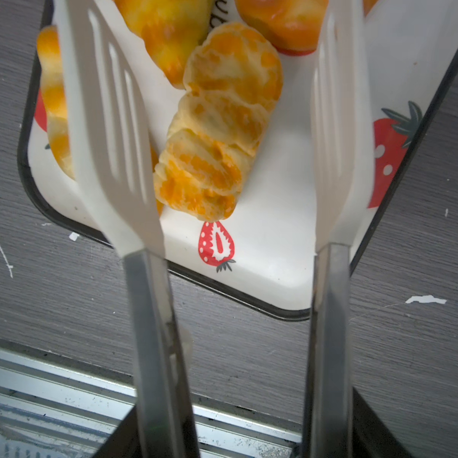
From this photo, how wide is the fat croissant at [233, 73]? Close to 53 mm.
Okay, the tray versus the fat croissant at [233, 73]: which one's closer to the camera? Closer: the fat croissant
